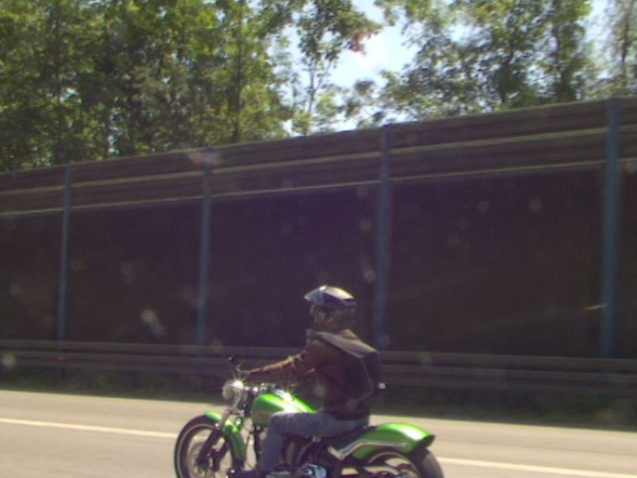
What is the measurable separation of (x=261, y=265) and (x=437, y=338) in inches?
154

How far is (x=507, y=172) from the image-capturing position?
15.7m

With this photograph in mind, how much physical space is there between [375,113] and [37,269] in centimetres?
997

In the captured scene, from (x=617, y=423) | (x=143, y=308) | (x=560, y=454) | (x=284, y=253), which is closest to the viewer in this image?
(x=560, y=454)

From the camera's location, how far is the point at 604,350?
1454cm

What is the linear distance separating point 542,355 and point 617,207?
2.56 m

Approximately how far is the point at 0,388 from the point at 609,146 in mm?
12608

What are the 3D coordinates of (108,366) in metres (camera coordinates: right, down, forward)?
(-4.19, 2.45, 17.95)

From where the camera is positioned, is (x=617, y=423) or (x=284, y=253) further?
(x=284, y=253)

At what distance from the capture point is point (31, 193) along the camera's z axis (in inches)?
845

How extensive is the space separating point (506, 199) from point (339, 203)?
10.5 feet

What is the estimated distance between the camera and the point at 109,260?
19.9 meters

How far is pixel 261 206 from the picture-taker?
18.0m

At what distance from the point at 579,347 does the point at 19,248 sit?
13184mm

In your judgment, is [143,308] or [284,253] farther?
[143,308]

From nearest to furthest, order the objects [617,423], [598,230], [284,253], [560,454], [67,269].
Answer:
[560,454] → [617,423] → [598,230] → [284,253] → [67,269]

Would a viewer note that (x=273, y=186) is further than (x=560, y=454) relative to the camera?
Yes

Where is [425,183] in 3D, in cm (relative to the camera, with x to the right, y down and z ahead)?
(189, -92, 1637)

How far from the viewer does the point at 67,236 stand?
20751mm

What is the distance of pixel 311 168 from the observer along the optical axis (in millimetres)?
17651

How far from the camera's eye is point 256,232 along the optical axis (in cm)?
1806

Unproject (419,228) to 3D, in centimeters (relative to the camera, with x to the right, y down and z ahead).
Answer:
(178, -17, 1630)

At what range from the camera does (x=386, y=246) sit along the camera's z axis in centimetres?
1667
